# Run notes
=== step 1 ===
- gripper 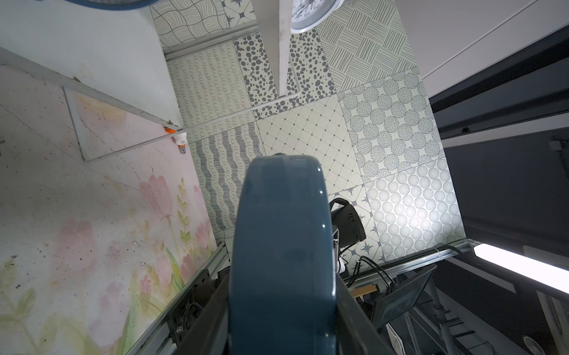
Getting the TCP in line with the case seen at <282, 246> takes 1 millimetre right and 32 millimetres up.
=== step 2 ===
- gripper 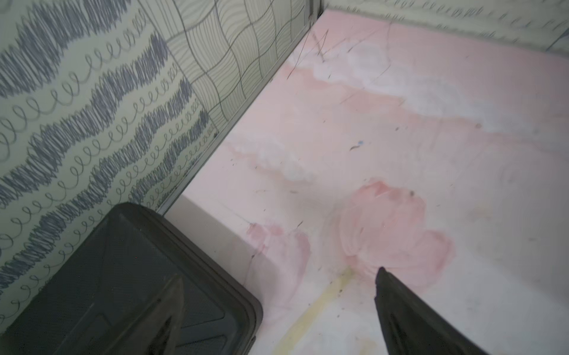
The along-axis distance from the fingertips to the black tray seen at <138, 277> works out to 52 millimetres.
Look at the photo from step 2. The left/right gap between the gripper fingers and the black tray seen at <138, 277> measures 122 millimetres left.
